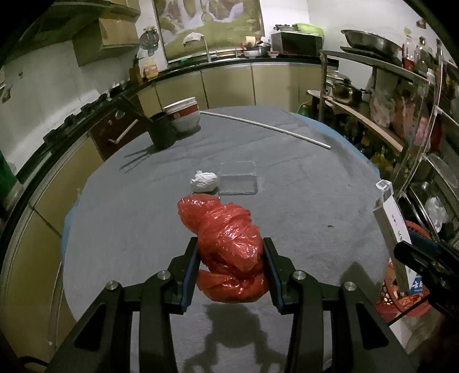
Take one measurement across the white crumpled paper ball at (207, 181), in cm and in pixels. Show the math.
True span ≈ 5.8 cm
Edge pixels: (190, 181), (219, 182)
Span in pixels = √((219 − 190)² + (182 − 181)²) = 29 px
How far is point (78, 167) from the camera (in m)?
0.506
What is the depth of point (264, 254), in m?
0.102
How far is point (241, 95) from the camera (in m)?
1.368
